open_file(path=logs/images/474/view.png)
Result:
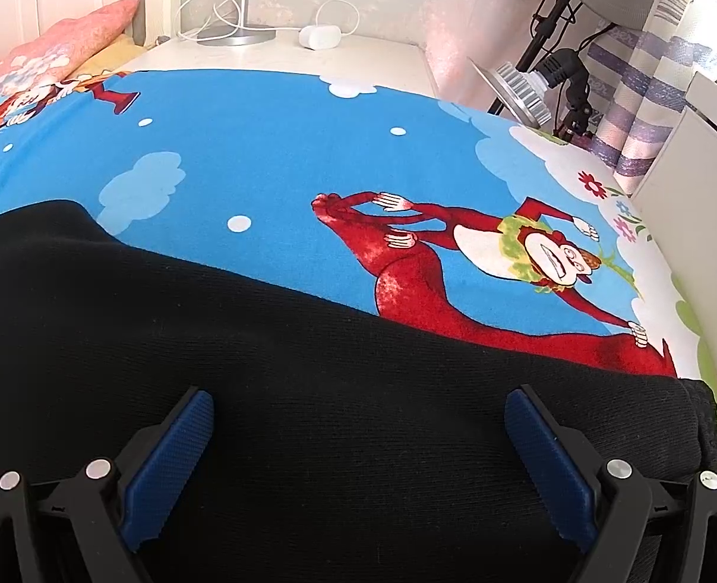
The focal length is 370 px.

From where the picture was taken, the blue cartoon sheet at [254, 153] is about 22.2 cm away.
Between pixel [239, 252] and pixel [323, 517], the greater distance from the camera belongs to pixel [239, 252].
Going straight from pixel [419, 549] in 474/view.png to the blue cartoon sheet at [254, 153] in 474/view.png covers 23.0 cm.
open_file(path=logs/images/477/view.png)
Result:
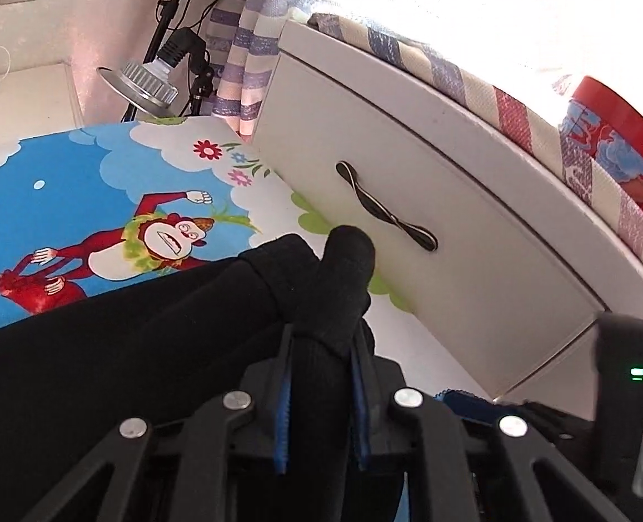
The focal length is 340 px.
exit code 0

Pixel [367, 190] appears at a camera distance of 31.4 cm.
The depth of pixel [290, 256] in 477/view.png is 22.3 cm.
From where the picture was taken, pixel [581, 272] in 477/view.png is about 19.2 cm away.
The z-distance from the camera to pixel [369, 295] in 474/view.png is 16.5 cm.
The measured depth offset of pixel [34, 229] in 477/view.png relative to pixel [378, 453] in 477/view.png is 13.7 cm.
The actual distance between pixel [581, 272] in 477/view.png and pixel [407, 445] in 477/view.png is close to 20.9 cm.
